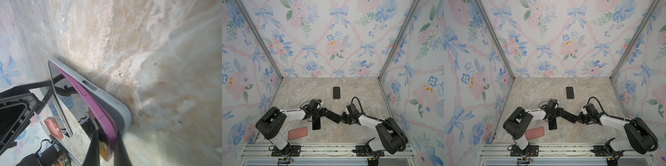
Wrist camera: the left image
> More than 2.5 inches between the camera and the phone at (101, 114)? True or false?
true
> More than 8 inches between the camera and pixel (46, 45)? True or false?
false
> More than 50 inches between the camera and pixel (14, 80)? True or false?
false
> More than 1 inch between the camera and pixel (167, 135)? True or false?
true
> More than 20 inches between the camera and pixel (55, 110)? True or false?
false
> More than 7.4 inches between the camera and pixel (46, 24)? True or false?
false
